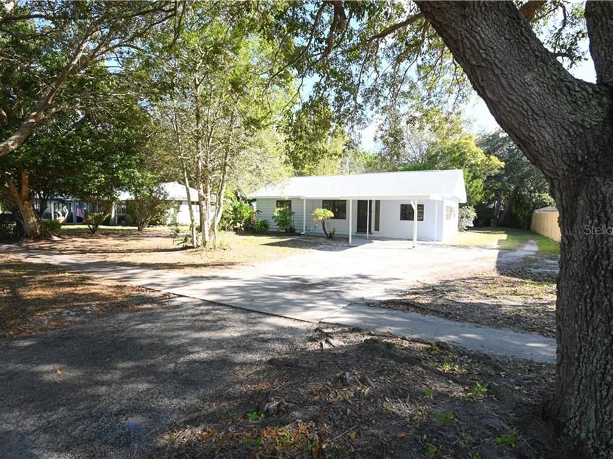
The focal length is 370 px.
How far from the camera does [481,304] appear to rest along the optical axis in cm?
665

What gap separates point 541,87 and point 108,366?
4.52m

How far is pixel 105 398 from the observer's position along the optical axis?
320 centimetres

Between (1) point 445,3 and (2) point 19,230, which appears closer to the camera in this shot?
(1) point 445,3

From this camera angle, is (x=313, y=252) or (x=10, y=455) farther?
(x=313, y=252)

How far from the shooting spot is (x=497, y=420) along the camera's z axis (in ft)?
8.53

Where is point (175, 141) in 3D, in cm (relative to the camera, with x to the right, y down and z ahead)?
(-513, -347, 1432)

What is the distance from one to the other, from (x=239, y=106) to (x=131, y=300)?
7.16 metres

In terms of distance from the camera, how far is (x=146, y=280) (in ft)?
28.5

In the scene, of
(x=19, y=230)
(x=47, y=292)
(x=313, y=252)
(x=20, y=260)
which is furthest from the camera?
(x=19, y=230)

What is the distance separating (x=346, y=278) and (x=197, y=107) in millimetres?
7841

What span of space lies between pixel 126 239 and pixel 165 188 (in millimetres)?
5458

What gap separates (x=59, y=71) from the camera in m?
12.4

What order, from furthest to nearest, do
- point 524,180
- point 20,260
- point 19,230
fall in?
point 524,180 → point 19,230 → point 20,260

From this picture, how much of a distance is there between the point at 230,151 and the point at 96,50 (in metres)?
5.19

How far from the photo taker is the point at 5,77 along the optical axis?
12440 millimetres

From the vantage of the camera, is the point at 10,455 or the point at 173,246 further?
the point at 173,246

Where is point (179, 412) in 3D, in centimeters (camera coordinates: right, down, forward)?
(-103, 149, 296)

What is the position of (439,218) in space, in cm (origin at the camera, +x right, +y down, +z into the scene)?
(684, -59, 1916)

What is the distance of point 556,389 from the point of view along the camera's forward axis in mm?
2579

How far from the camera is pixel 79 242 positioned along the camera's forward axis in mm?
16859

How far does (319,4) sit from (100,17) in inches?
212

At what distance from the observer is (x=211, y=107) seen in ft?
42.3
